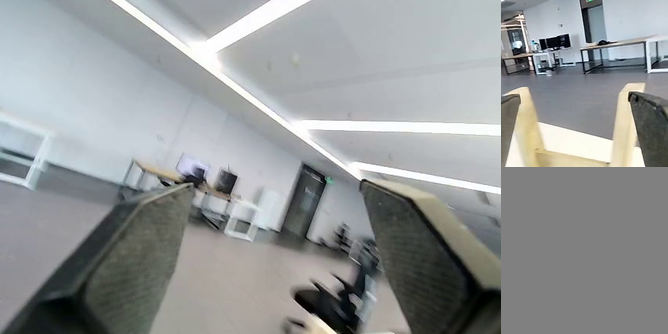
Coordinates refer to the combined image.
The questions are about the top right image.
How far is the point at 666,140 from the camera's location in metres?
0.066

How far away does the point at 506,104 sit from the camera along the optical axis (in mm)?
85

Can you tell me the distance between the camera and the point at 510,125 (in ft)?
0.290

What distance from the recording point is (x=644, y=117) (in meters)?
0.084

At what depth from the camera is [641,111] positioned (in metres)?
0.086
